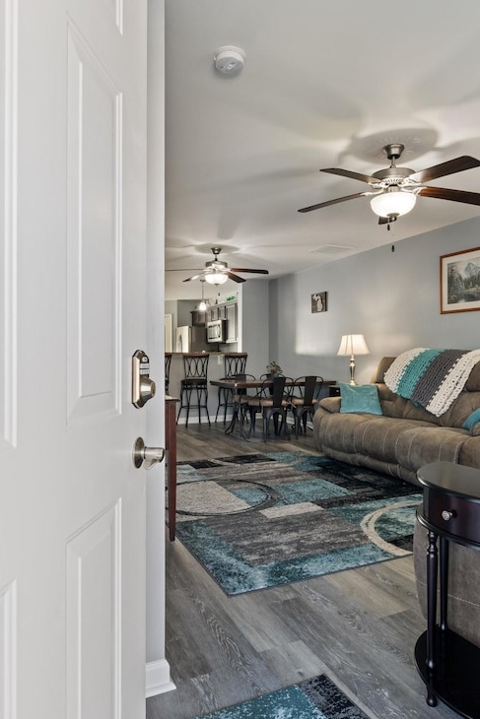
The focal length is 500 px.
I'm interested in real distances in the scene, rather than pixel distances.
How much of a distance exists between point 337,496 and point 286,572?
1.44m

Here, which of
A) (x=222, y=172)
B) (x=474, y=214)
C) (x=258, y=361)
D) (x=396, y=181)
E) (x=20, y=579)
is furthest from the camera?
(x=258, y=361)

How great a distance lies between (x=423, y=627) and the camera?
6.64ft

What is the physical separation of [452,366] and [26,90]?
490cm

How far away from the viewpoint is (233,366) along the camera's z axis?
28.4ft

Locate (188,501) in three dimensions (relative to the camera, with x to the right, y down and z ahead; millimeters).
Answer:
(-383, 1076, 3828)

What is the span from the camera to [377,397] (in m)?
5.55

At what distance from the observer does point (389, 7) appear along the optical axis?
1991mm

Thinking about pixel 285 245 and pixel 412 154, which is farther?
pixel 285 245

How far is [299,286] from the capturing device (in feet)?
27.4

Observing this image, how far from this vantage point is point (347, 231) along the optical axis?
5628 millimetres

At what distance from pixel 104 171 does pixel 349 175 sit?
8.24 feet

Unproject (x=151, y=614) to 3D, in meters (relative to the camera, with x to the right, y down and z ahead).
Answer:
(-0.29, 0.85, 1.69)

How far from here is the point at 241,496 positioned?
3934 millimetres

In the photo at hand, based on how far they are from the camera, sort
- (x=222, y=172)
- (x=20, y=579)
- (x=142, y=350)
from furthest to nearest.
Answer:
(x=222, y=172)
(x=142, y=350)
(x=20, y=579)

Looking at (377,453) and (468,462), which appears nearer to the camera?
(468,462)

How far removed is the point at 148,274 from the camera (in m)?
1.69

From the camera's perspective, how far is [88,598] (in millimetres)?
826

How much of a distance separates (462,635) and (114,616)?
4.36ft

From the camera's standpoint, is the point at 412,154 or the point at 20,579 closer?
the point at 20,579

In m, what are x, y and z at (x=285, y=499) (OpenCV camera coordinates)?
(0.35, 1.08, 3.84)

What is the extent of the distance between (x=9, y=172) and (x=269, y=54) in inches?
86.1

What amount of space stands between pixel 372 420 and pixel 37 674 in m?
4.55
